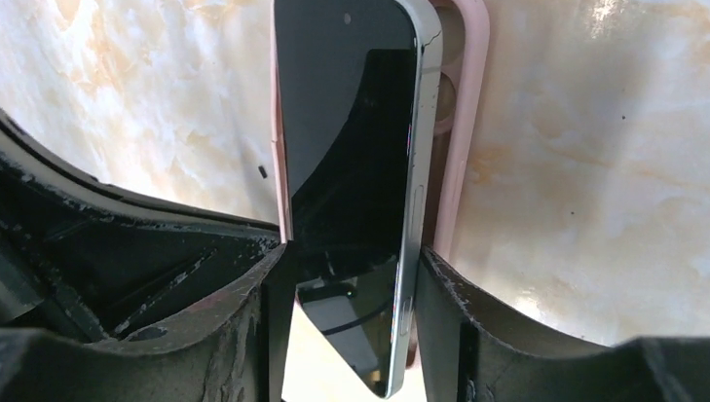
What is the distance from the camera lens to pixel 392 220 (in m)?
0.134

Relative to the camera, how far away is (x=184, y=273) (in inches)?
6.60

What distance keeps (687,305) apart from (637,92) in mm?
61

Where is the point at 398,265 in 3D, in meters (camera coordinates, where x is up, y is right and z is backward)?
(-0.021, 0.014, -0.138)

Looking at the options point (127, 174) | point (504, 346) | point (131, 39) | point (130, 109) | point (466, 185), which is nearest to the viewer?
point (504, 346)

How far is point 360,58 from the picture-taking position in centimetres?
12.2

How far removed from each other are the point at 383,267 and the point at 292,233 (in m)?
0.052

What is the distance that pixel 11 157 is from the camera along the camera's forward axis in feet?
0.389

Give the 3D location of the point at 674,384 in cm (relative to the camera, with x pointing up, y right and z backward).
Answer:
(-1.4, 2.5, -3.2)

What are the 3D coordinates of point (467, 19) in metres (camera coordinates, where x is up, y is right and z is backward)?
(0.049, 0.031, -0.113)

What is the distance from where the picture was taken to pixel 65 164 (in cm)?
15.7

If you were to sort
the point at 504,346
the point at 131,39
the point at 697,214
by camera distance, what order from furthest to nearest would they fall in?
1. the point at 131,39
2. the point at 697,214
3. the point at 504,346

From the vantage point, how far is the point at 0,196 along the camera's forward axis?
11.8 cm

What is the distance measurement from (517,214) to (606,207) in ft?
0.083

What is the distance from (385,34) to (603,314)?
0.107m

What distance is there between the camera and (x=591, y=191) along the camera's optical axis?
0.116m

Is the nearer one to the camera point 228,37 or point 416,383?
point 228,37

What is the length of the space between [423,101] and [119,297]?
127 mm

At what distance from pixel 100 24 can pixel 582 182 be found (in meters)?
0.252

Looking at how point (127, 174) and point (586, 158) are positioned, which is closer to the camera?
point (586, 158)

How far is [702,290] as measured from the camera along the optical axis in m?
0.109

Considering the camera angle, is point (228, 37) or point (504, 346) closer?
point (504, 346)

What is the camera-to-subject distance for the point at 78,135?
31.4 cm
